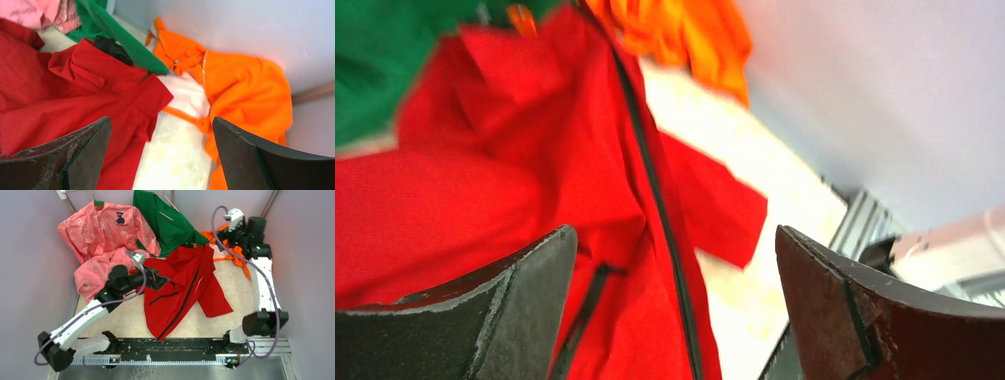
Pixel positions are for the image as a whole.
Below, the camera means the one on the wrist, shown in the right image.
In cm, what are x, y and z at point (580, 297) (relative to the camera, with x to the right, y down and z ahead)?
(-9.6, 10.8, 34.4)

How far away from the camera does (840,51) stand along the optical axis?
0.657 metres

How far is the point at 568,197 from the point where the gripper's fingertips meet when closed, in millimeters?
207

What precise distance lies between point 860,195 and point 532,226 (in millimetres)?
680

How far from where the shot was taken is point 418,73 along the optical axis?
14.96 inches

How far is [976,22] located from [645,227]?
0.605 meters

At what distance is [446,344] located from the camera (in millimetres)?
65

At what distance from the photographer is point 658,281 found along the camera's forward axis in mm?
339

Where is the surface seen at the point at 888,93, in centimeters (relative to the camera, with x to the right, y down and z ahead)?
(40.5, -18.4, 64.6)

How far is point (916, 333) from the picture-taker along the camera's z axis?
0.061m

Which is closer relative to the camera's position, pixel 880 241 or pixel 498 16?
pixel 498 16

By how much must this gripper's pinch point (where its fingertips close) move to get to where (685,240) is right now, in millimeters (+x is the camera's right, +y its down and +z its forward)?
(10, 38, 234)

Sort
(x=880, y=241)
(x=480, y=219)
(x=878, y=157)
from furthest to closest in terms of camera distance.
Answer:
(x=878, y=157) → (x=880, y=241) → (x=480, y=219)

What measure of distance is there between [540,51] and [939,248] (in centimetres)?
51.0

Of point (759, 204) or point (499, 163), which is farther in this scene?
point (759, 204)

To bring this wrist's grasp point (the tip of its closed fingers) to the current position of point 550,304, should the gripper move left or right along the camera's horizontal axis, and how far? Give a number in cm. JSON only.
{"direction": "left", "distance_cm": 4.3}

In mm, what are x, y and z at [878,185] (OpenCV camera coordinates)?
(448, -12, 746)

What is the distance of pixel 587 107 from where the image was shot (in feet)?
1.165

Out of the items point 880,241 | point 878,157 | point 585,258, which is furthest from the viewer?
point 878,157

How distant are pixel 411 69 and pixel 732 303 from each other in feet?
1.615

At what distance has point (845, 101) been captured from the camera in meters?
0.698

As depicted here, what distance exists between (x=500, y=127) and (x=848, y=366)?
0.367m

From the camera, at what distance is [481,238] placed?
304mm

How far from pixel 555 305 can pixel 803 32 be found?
2.382ft

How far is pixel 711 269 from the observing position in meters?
0.503

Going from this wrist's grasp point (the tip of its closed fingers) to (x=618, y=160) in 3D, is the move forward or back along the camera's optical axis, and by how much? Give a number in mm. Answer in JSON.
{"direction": "forward", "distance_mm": 202}

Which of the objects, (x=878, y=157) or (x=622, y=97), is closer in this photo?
(x=622, y=97)
